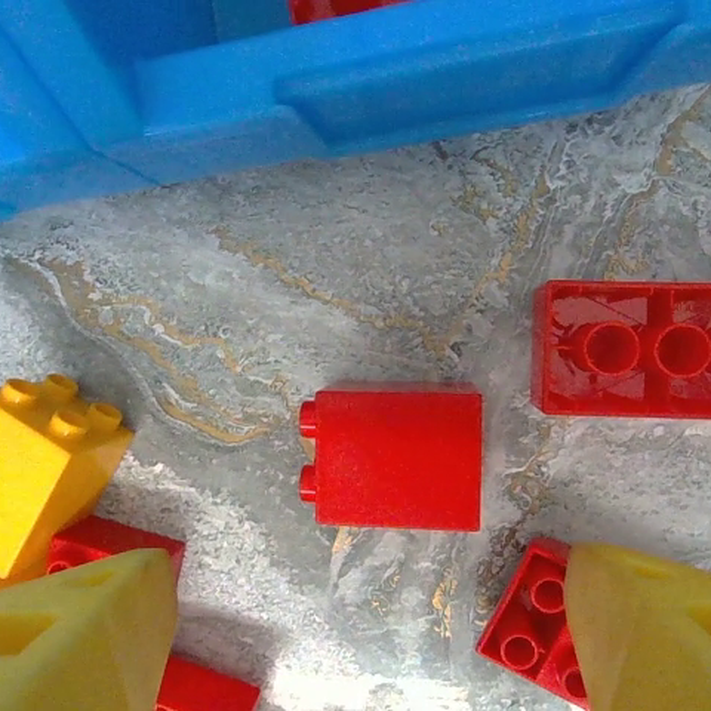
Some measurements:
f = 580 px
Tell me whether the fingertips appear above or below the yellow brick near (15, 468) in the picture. below
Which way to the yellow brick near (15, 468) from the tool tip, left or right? left
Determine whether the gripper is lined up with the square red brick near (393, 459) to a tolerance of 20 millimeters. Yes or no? yes
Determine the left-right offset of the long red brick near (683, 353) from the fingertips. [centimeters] 7.3 centimeters to the right
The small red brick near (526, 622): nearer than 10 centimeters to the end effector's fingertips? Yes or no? yes
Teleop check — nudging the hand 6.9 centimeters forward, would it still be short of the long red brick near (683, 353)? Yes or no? no
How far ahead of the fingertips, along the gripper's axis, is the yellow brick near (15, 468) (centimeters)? 5.0 centimeters
